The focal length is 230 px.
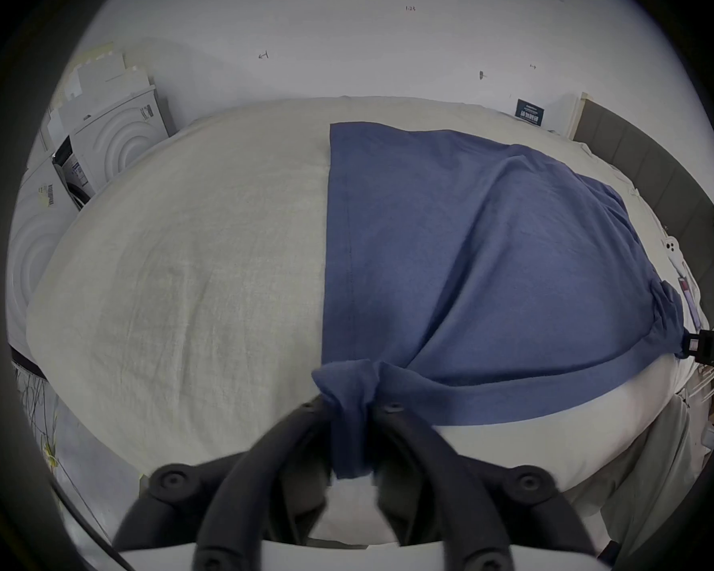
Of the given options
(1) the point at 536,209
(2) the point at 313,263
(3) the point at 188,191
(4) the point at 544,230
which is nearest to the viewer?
(2) the point at 313,263

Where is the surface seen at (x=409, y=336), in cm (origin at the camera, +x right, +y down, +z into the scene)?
(3.4, 3.2, 14.0)

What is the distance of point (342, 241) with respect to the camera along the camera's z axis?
0.621 feet

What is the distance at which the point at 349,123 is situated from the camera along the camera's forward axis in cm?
30.3

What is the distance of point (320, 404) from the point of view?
0.295ft

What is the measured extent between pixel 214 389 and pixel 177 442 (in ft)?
0.172

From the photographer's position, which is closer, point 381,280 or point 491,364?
point 491,364

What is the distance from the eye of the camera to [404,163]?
0.897 feet

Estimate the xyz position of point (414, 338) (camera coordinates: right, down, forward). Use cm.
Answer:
(3.7, 3.3, 13.9)

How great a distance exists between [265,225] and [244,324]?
0.106 metres

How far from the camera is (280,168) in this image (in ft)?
0.905

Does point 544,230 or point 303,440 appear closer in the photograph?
point 303,440

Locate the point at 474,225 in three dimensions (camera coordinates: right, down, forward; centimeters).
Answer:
(11.6, -6.0, 20.1)

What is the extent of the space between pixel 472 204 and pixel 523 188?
140mm

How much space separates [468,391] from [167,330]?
224mm

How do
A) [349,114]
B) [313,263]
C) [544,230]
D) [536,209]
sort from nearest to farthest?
[313,263], [544,230], [536,209], [349,114]

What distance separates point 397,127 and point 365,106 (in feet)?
0.800

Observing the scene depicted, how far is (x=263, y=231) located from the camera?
20.2 cm

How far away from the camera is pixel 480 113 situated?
0.603 meters

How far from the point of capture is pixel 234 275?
173mm

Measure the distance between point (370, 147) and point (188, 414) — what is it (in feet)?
1.186

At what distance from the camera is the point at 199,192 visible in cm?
26.1

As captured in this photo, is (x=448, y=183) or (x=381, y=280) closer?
(x=381, y=280)
